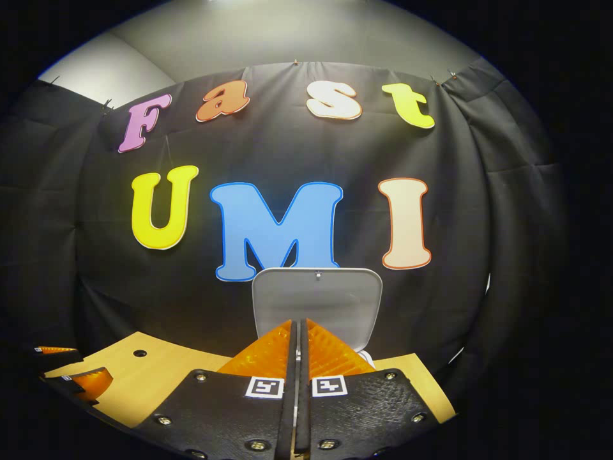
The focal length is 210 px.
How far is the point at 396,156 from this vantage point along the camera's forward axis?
54.1 cm

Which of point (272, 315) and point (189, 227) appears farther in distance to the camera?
point (189, 227)

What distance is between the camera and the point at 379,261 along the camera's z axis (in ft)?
1.744

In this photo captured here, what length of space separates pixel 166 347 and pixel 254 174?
751mm

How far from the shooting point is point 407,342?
55.1cm

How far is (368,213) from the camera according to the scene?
0.528 metres

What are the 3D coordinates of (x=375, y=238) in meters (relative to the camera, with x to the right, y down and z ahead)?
(0.187, 0.026, 0.529)

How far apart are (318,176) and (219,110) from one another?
0.422 meters

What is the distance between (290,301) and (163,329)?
2.064 ft

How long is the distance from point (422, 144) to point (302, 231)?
1.697 feet

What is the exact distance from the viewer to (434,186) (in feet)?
1.789

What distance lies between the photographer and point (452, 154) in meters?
0.553

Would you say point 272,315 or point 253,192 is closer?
point 272,315

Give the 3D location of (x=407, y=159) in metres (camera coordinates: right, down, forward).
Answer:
(0.310, -0.247, 0.543)

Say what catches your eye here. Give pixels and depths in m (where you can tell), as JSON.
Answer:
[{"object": "raised lid", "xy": [317, 300], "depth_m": 0.268}, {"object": "desktop", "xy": [151, 383]}]

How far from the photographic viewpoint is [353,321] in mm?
274

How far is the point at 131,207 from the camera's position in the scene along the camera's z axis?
498mm
